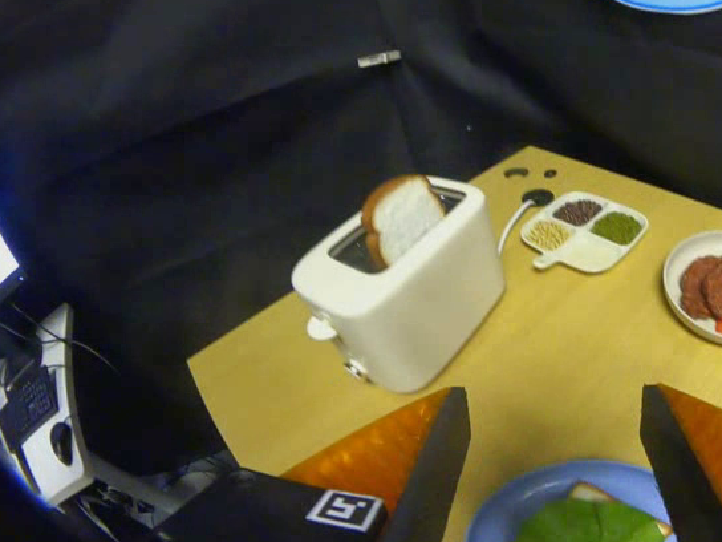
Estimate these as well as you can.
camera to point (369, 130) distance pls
about 101.8 cm
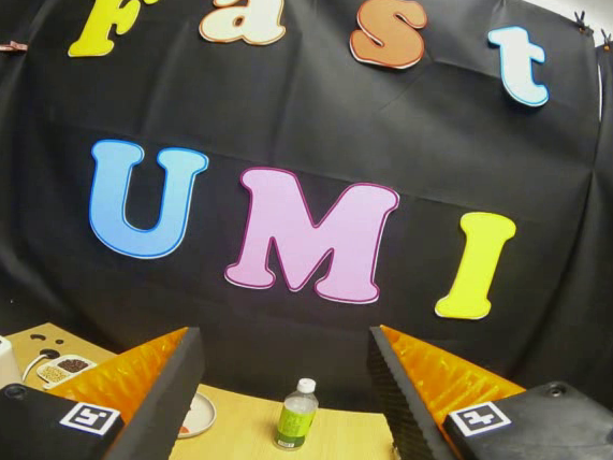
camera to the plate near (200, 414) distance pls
about 65.2 cm
